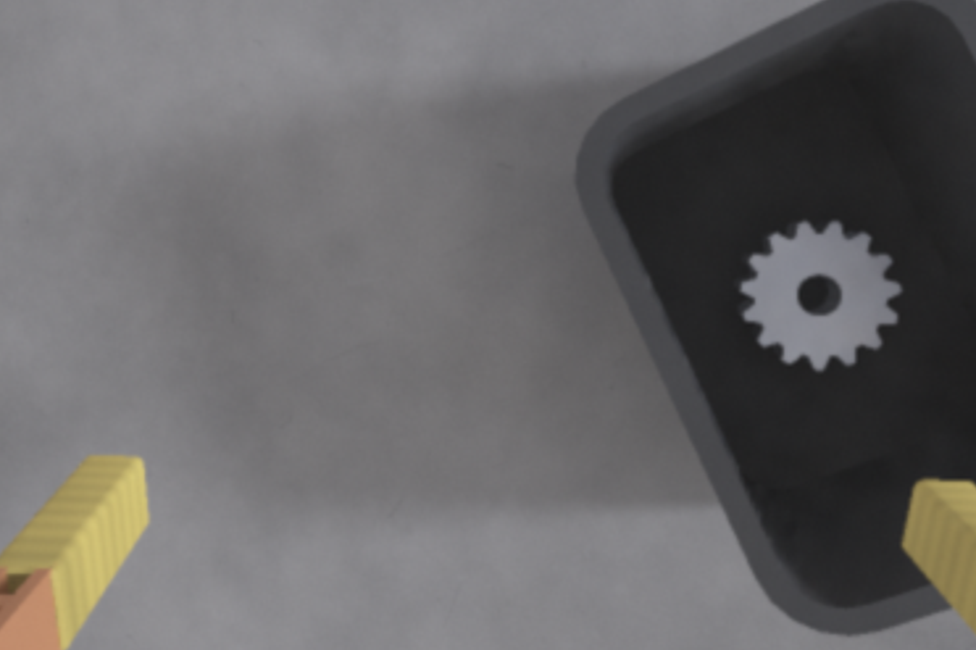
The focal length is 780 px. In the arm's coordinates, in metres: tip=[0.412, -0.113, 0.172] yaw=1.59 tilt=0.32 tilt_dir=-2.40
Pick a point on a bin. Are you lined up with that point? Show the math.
Bin: pixel (974, 301)
Going straight down, the gripper lands at: (581, 360)
Gap right in the image ≈ 0.095 m
Gap up in the image ≈ 0.023 m
Image right, in the arm's axes = (cos(yaw), sin(yaw)) = (cos(1.59), sin(1.59)) = (-0.019, 1.000)
Image up, in the arm's axes = (-sin(yaw), cos(yaw)) = (-1.000, -0.019)
Move = gap right * image right + gap up * image up = 0.095 * (-0.019, 1.000) + 0.023 * (-1.000, -0.019) = (-0.025, 0.095) m
New position = tip + move = (0.412, -0.113) + (-0.025, 0.095) = (0.387, -0.018) m
Distance to move = sqrt((-0.025)^2 + 0.095^2) = 0.098 m
Lined up (within 0.02 m)? 0.098 >= 0.02, so no
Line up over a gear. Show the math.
Gear: pixel (843, 301)
Going straight down, the gripper lands at: (581, 360)
Gap right in the image ≈ 0.064 m
Gap up in the image ≈ 0.022 m
Image right, in the arm's axes = (cos(yaw), sin(yaw)) = (cos(1.59), sin(1.59)) = (-0.019, 1.000)
Image up, in the arm's axes = (-sin(yaw), cos(yaw)) = (-1.000, -0.019)
Move = gap right * image right + gap up * image up = 0.064 * (-0.019, 1.000) + 0.022 * (-1.000, -0.019) = (-0.023, 0.064) m
New position = tip + move = (0.412, -0.113) + (-0.023, 0.064) = (0.389, -0.049) m
Distance to move = sqrt((-0.023)^2 + 0.064^2) = 0.068 m
Already lined up (within 0.02 m)? 0.068 >= 0.02, so no
